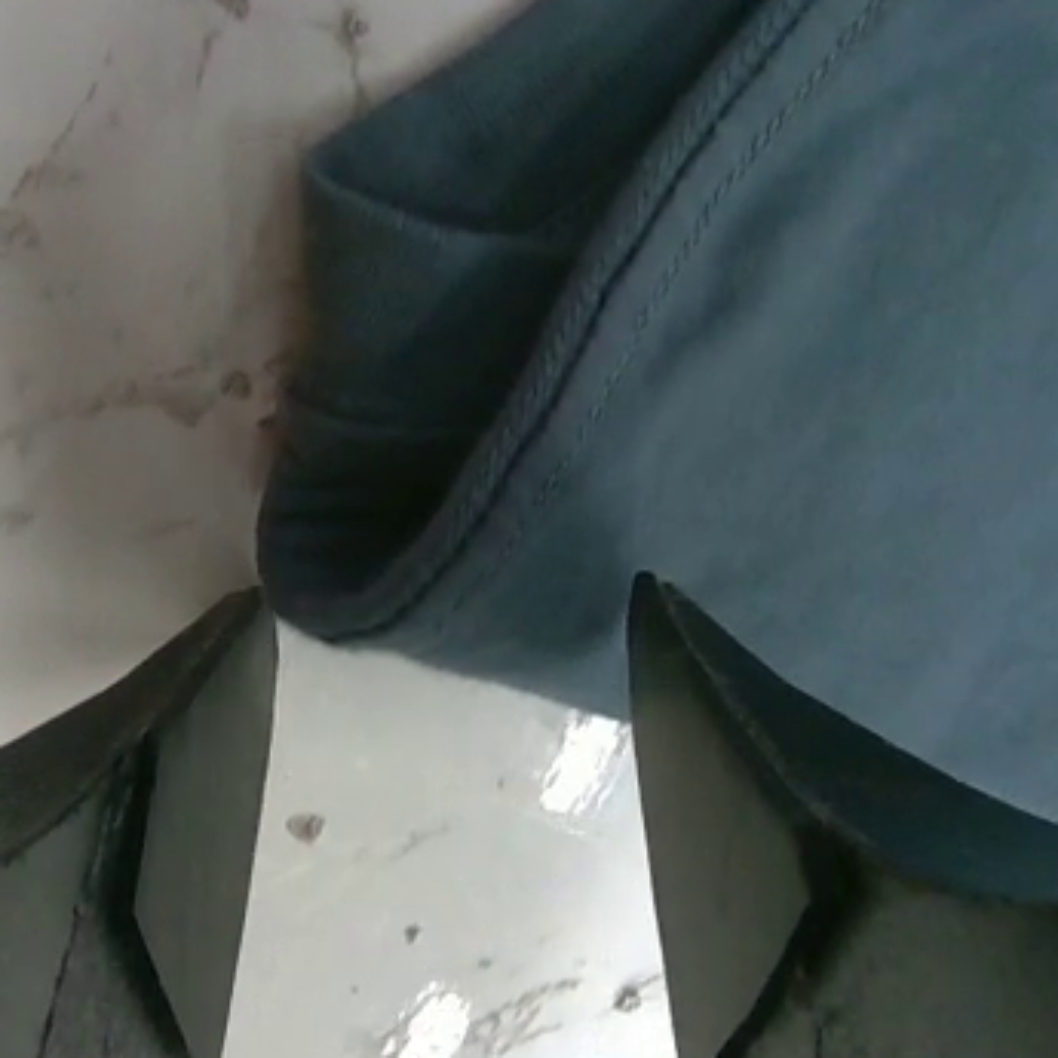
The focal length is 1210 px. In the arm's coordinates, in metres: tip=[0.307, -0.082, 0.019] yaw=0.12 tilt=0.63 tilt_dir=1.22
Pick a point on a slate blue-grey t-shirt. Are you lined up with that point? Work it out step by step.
Slate blue-grey t-shirt: at (909, 265)
Where the gripper would land if lowered vertically: (445, 618)
Error right in the picture ~ 0.065 m
Error up in the picture ~ 0.039 m
Picture right, in the arm's axes = (cos(yaw), sin(yaw)) = (cos(0.12), sin(0.12)) = (0.993, 0.120)
Picture up, in the arm's axes = (-sin(yaw), cos(yaw)) = (-0.120, 0.993)
Move = error right * picture right + error up * picture up = 0.065 * (0.993, 0.120) + 0.039 * (-0.120, 0.993) = (0.060, 0.047) m
New position = tip + move = (0.307, -0.082) + (0.060, 0.047) = (0.367, -0.035) m
Distance to move = sqrt(0.060**2 + 0.047**2) = 0.076 m
Lined up (within 0.02 m)? 0.076 >= 0.02, so no
